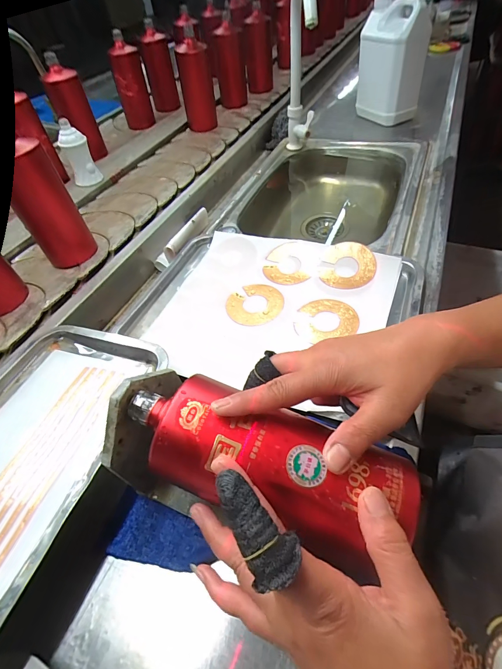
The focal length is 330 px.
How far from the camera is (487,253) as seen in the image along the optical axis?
3.694 ft

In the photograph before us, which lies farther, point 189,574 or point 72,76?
point 72,76

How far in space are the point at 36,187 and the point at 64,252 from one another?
0.104 meters

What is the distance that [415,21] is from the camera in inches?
27.73

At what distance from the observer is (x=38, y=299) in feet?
1.700

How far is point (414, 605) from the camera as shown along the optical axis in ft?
0.539

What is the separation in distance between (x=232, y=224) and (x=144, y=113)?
62.3cm

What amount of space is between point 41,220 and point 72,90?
49.9 centimetres

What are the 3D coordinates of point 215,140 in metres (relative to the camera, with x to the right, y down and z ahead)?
(-0.092, -0.499, 0.857)

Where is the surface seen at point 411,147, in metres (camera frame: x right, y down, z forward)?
(0.362, -0.421, 0.753)

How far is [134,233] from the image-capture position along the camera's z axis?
0.628 m

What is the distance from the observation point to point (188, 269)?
0.559m

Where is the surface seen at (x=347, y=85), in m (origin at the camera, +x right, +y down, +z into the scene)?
(0.490, -1.271, 1.702)

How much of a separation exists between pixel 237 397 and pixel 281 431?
0.123 feet

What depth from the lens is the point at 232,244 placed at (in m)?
0.584

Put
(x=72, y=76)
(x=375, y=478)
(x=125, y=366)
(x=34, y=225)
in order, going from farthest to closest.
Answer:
1. (x=72, y=76)
2. (x=34, y=225)
3. (x=125, y=366)
4. (x=375, y=478)

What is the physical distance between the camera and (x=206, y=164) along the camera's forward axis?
767 mm

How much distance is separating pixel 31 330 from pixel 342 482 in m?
0.456

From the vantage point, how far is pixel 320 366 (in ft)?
0.778

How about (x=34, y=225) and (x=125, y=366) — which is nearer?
(x=125, y=366)

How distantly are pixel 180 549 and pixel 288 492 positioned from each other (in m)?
0.154

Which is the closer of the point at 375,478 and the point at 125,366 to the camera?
the point at 375,478

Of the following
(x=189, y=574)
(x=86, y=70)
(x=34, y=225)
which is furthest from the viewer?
(x=86, y=70)
